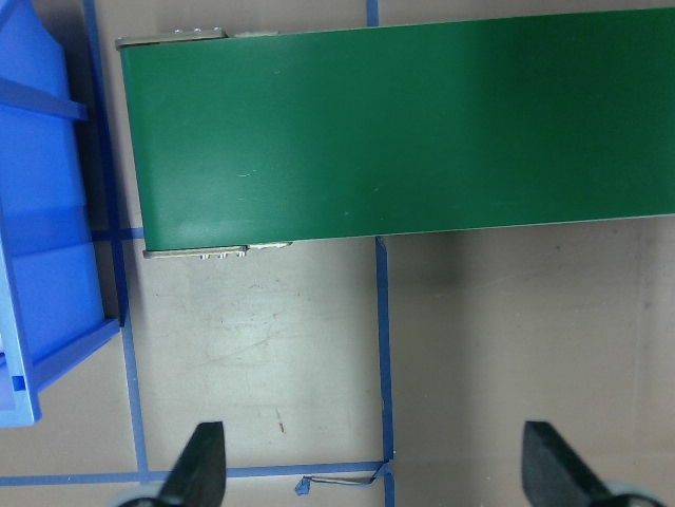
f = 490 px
The depth of the blue bin seen at 53,321 is 14 inches.
Seen from the wrist camera, the blue bin seen at 53,321 is offset from the fingertips by 9 inches left.
